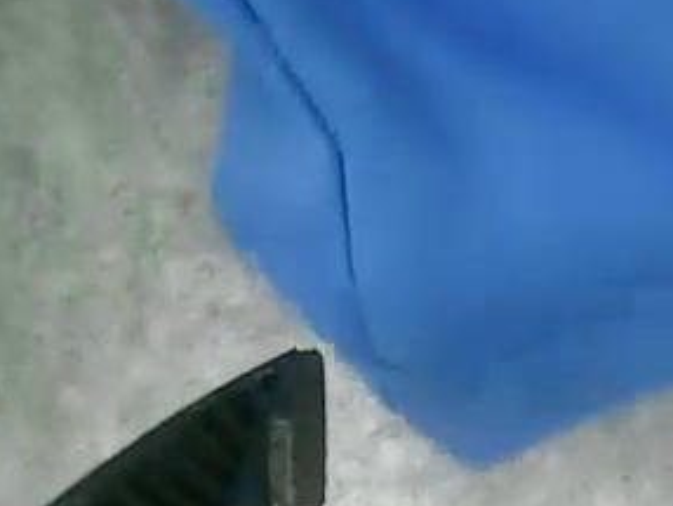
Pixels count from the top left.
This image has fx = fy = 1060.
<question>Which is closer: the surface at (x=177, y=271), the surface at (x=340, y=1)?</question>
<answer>The surface at (x=340, y=1).</answer>
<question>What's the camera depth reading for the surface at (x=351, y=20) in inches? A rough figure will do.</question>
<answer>5 inches.</answer>
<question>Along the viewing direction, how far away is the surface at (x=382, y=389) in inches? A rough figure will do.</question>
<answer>6 inches.</answer>
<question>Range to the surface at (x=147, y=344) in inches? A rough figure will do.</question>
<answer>6 inches.</answer>
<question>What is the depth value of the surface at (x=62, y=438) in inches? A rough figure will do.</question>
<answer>7 inches.</answer>
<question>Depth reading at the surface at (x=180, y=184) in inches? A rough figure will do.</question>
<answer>6 inches.</answer>
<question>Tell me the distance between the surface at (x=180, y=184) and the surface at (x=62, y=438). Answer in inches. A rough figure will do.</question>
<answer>2 inches.</answer>
